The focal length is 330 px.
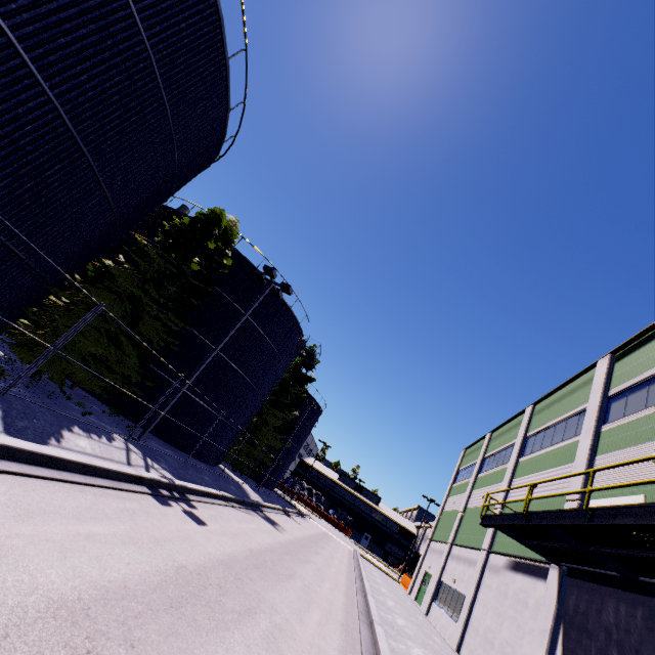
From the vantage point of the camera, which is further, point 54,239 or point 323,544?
point 323,544

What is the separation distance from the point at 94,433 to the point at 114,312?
14.8 feet

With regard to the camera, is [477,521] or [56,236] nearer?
[56,236]

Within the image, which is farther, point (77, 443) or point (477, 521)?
point (477, 521)

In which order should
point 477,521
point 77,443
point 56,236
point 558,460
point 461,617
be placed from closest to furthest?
point 77,443, point 56,236, point 558,460, point 461,617, point 477,521

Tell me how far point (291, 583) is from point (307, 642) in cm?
339

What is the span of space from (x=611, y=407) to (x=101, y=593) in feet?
60.8

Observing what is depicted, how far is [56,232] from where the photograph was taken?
10.0 metres

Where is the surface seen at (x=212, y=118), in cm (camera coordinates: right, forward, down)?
(-453, 1288, -823)

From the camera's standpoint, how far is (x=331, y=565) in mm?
18000

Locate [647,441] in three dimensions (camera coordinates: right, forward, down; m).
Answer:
(11.02, 11.29, 3.93)

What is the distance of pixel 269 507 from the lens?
23.0 meters

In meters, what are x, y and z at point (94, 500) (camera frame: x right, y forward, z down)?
(-4.50, 6.33, 3.35)

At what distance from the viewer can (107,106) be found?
29.9ft

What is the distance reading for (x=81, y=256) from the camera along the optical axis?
12125 millimetres

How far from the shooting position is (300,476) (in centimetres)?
7644

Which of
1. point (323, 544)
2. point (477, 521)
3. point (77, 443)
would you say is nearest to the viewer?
point (77, 443)

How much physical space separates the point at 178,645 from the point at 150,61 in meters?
13.2

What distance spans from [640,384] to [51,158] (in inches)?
849

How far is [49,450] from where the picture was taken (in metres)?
6.27

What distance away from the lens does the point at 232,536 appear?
1040cm

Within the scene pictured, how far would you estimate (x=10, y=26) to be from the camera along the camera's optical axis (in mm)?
6836

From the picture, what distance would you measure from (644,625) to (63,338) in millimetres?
16937
